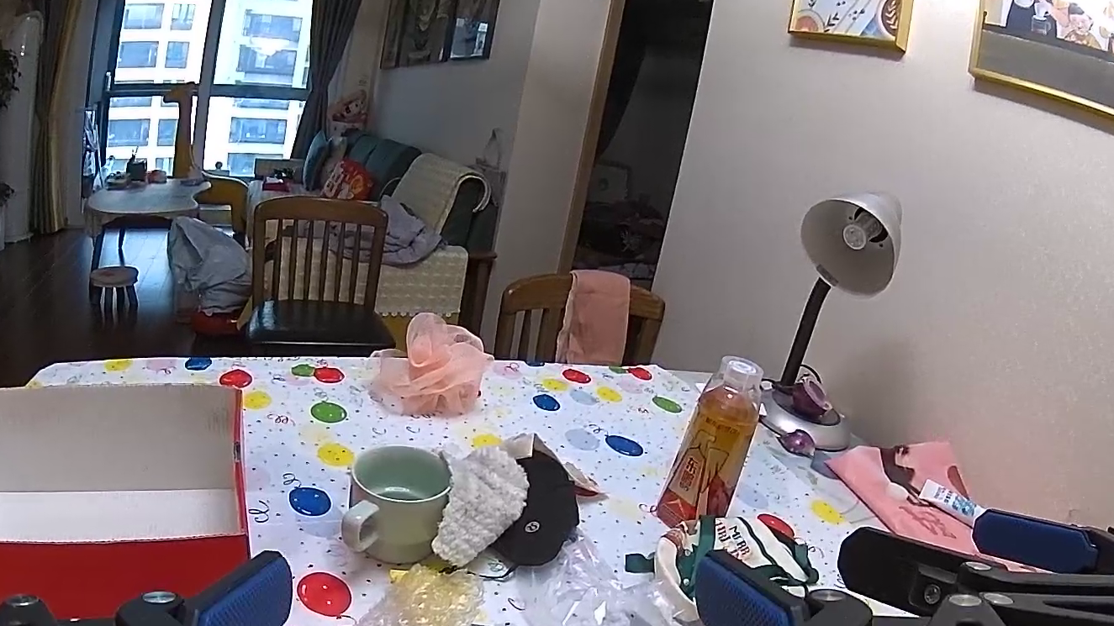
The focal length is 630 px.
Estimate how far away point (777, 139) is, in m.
1.14
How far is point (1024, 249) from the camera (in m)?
0.68
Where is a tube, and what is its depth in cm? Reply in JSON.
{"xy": [952, 502], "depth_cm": 74.6}
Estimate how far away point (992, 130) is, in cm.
69.3
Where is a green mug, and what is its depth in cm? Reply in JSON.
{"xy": [393, 509], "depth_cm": 48.1}
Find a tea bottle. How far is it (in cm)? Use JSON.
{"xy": [712, 452], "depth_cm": 58.7}
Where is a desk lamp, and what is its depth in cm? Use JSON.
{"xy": [853, 249], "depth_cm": 72.0}
